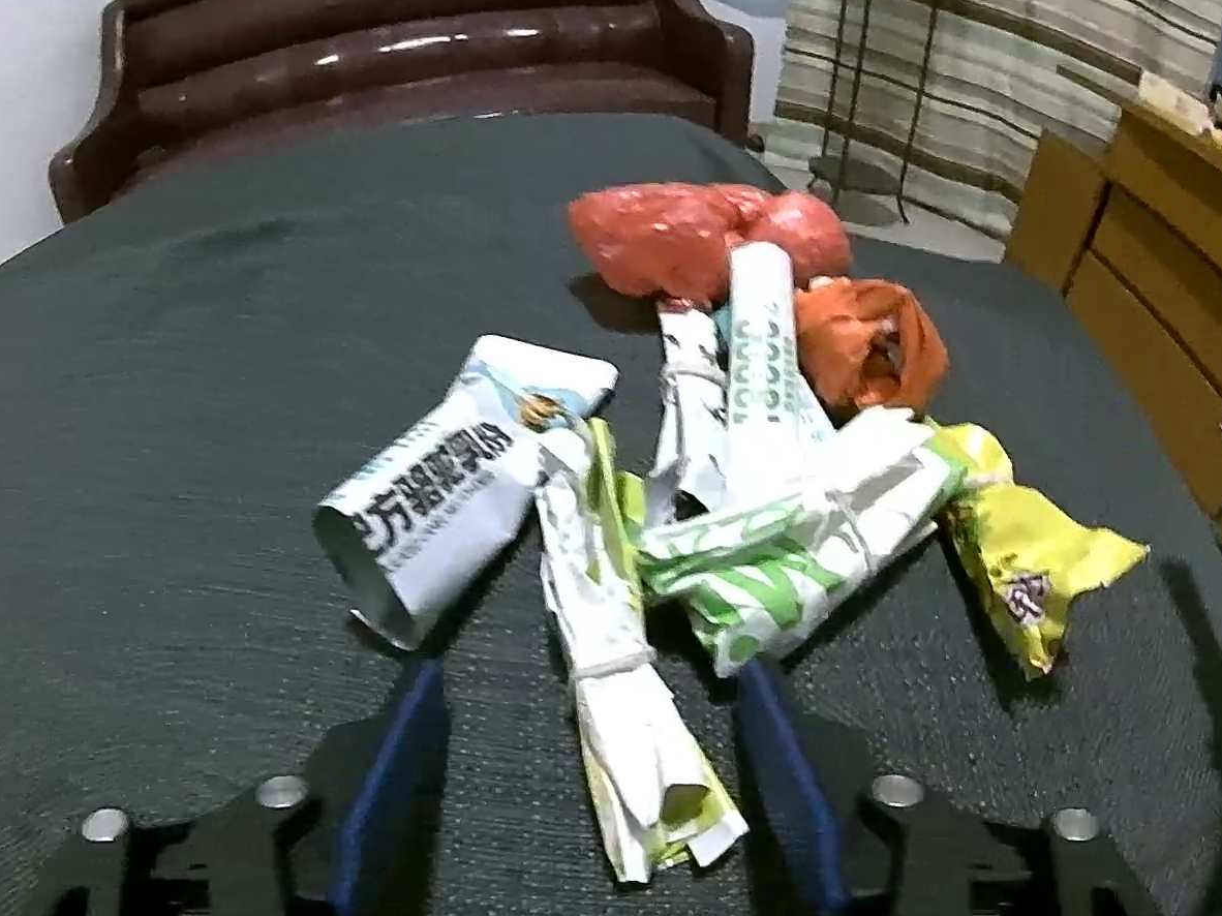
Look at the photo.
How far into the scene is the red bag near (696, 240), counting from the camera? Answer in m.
It's roughly 0.192 m from the lens.
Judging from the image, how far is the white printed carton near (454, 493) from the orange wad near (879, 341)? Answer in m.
About 0.117 m apart.
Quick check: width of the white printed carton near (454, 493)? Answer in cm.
Probably around 3.3 cm.
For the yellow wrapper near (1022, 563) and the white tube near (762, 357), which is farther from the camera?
Farther: the white tube
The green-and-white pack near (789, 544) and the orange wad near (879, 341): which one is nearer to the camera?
Closer: the green-and-white pack
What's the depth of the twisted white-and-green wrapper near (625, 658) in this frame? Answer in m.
0.115 m or so.
